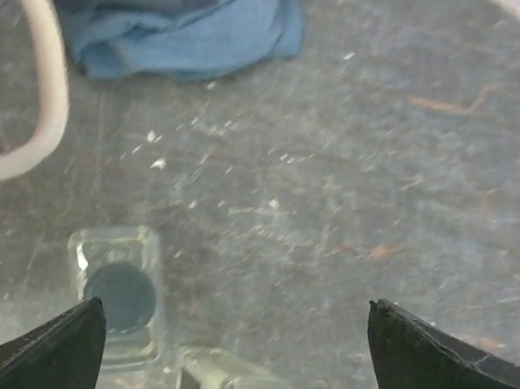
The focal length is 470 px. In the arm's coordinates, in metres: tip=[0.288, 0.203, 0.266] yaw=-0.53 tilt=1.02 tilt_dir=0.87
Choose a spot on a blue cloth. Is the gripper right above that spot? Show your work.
Blue cloth: pixel (255, 24)
Going straight down, the gripper lands at: (156, 313)
Error right in the picture ≈ 0.072 m
Error up in the picture ≈ 0.246 m
Picture right, in the arm's axes = (cos(yaw), sin(yaw)) = (cos(-0.53), sin(-0.53)) = (0.863, -0.506)
Picture up, in the arm's axes = (-sin(yaw), cos(yaw)) = (0.506, 0.863)
Move = error right × picture right + error up × picture up = 0.072 × (0.863, -0.506) + 0.246 × (0.506, 0.863) = (0.187, 0.176) m
Goal = tip + move = (0.288, 0.203) + (0.187, 0.176) = (0.475, 0.379) m
Length of the move = √(0.187² + 0.176²) = 0.257 m
Lined up (within 0.02 m)? 0.257 ≥ 0.02, so no
